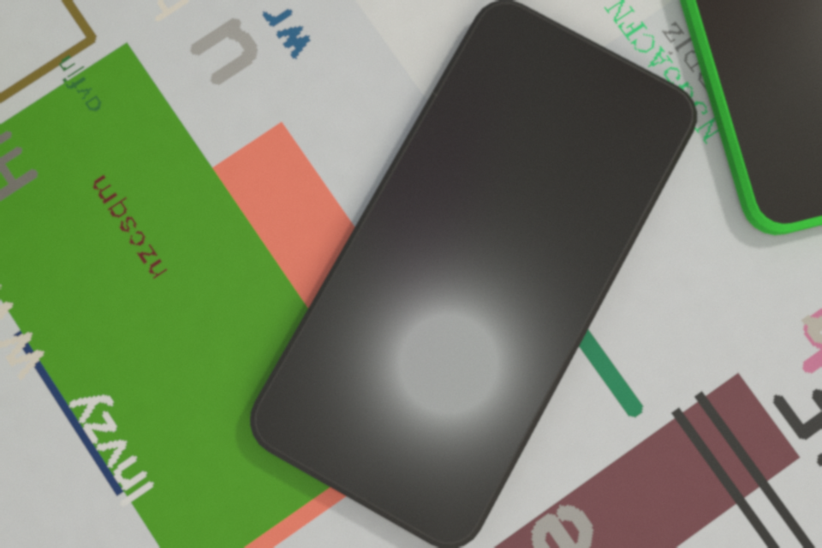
Could you estimate how far pixel [461, 341] is from the camera? -> It's about 11.1 in away.
Camera-to-phone near [474, 273] range? -> It's 11.2 in away.
From where this photo was taken, how far away is pixel [427, 182]? -> About 11.3 in.
Please tell me the depth of pixel [271, 68] as seen from the camera. -> It's 11.8 in away.
